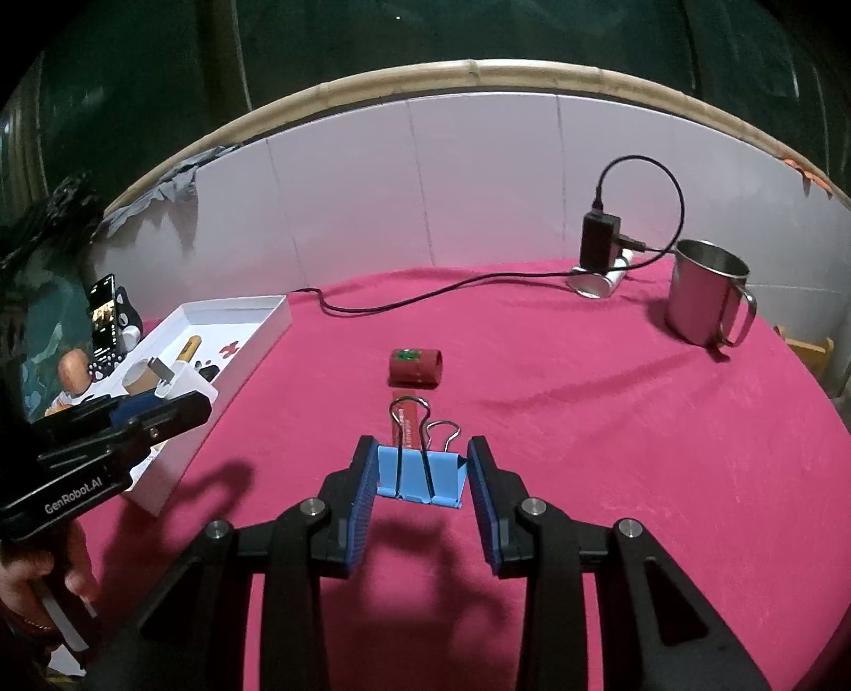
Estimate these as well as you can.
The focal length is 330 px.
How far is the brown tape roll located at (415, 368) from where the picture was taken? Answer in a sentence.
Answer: From where the picture was taken, the brown tape roll located at (415, 368) is about 10.5 inches away.
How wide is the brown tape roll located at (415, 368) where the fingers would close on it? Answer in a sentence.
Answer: A gripper closing on the brown tape roll located at (415, 368) needs an opening of about 1.7 inches.
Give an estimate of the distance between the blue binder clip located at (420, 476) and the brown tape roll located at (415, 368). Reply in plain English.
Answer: Straight-line distance, the blue binder clip located at (420, 476) to the brown tape roll located at (415, 368): 6.3 inches.
